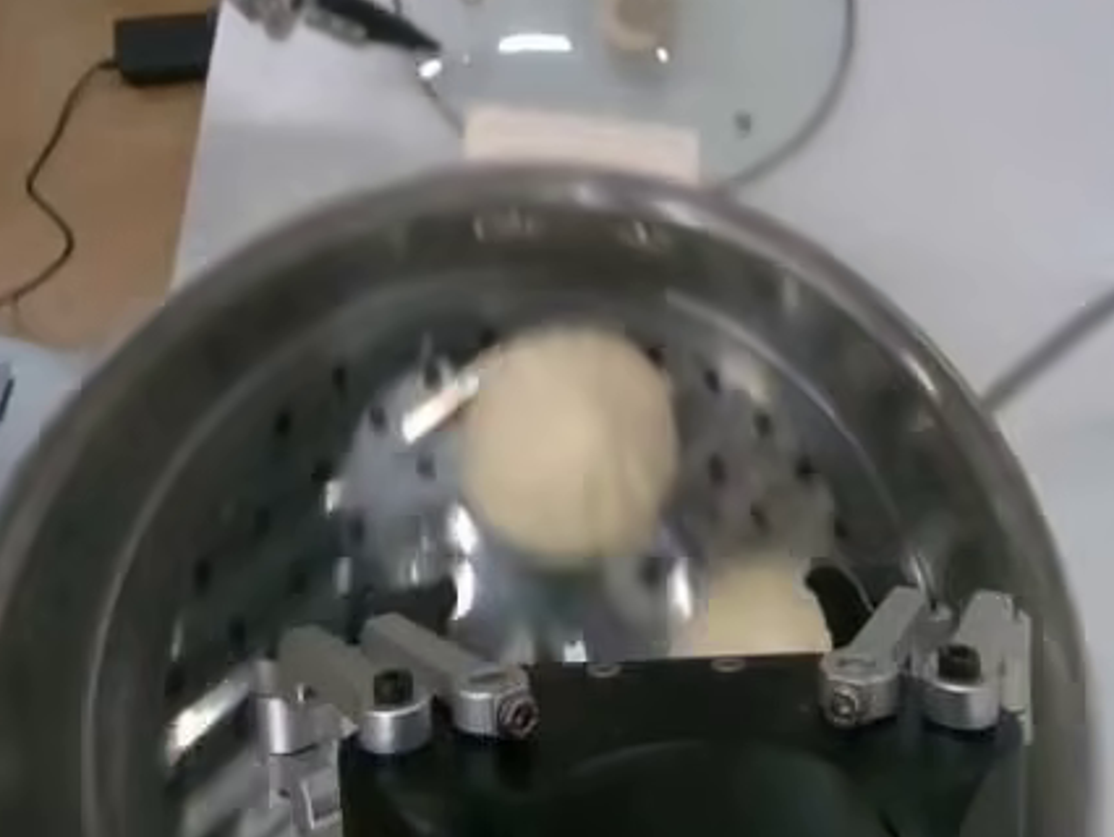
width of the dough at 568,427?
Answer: 7.1cm
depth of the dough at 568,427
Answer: 27.2cm
